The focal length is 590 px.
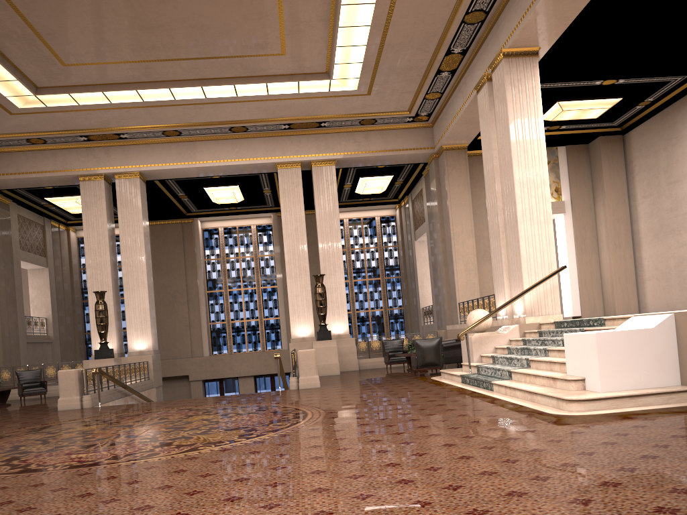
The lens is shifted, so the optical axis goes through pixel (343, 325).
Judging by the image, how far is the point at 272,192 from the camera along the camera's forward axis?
71.1 ft

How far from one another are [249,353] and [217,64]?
41.3 ft

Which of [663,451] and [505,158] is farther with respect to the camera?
[505,158]

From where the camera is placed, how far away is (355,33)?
12344 mm

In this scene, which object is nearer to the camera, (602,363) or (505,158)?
(602,363)

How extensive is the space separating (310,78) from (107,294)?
27.7 feet

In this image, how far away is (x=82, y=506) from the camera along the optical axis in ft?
13.1

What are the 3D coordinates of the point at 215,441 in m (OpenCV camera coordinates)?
(-1.37, 1.25, 6.36)

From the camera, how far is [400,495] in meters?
3.61

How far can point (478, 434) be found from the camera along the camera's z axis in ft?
17.8

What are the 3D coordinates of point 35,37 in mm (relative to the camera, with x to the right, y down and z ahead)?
(-6109, -5712, 11740)

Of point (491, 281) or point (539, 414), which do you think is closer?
point (539, 414)

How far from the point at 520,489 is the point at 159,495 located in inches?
95.8

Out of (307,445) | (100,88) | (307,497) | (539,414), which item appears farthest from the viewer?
(100,88)

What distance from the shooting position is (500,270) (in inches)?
502

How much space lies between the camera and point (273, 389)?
2427 cm

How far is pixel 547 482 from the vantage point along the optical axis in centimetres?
363

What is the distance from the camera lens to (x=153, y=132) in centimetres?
1672

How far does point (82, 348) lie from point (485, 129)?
1841 centimetres

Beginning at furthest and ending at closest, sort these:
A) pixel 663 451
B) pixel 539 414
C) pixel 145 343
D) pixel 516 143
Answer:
pixel 145 343 > pixel 516 143 > pixel 539 414 > pixel 663 451

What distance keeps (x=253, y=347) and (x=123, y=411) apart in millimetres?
14181

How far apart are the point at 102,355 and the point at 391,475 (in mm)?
13454

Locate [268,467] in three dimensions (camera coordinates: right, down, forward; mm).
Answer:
(-604, 1146, 4776)
